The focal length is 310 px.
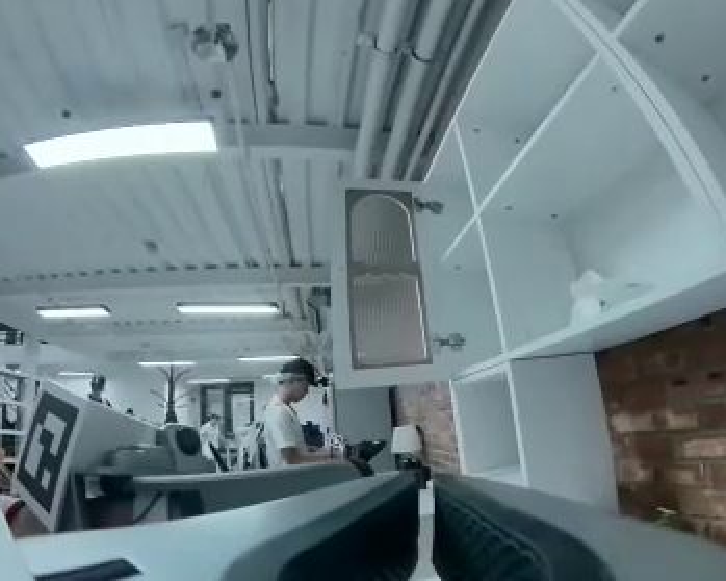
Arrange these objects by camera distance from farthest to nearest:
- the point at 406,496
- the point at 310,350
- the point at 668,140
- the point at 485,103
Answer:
the point at 310,350 → the point at 485,103 → the point at 668,140 → the point at 406,496

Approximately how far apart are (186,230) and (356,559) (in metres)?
3.332

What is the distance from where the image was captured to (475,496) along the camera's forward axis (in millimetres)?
82

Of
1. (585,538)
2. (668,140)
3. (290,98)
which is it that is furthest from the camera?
(290,98)

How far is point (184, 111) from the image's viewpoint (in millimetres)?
1743

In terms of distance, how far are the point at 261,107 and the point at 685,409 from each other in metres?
2.285

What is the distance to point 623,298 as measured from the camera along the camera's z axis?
0.373 metres

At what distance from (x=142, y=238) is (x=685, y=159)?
3702 mm

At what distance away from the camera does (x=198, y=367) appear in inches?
165.40

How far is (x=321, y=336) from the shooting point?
3719 millimetres

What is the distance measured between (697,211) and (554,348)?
0.347 metres

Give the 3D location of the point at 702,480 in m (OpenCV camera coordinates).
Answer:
(0.601, 0.340, 0.302)

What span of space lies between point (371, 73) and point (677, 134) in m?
1.338

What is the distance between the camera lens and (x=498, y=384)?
0.774 metres

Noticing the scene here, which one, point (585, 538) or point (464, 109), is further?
point (464, 109)

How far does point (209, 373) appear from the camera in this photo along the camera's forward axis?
13.673 ft

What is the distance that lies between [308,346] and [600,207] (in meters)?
3.751

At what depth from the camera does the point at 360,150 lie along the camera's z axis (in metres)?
1.687

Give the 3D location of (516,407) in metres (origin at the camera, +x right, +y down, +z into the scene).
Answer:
(0.268, 0.207, 0.488)

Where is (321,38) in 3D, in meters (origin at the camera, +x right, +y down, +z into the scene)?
(-0.265, -1.300, 1.453)

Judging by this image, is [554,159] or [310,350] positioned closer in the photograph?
[554,159]

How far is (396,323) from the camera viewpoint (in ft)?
2.749

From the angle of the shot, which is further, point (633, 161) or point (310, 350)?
point (310, 350)
